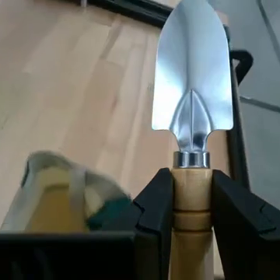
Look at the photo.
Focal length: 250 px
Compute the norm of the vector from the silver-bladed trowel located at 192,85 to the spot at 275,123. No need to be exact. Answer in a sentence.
In the real scene, the silver-bladed trowel located at 192,85 and the spot at 275,123 are separated by 2.00 m, point to point.

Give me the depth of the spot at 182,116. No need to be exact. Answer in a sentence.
The spot at 182,116 has a depth from the camera of 0.10 m.

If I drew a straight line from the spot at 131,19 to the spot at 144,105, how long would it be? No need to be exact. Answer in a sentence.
The direct distance between the spot at 131,19 and the spot at 144,105 works out to 0.25 m.

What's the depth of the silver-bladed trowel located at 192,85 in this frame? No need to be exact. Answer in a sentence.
From the viewpoint of this photo, the silver-bladed trowel located at 192,85 is 0.10 m away.

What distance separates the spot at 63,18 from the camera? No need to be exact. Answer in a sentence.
The camera sees the spot at 63,18 at a depth of 0.50 m.

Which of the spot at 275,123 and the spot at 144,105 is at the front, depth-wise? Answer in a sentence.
Of the two, the spot at 275,123 and the spot at 144,105, the one nearest the camera is the spot at 144,105.

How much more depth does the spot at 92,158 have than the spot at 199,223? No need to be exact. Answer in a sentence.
The depth gap between the spot at 199,223 and the farther spot at 92,158 is 0.24 m.

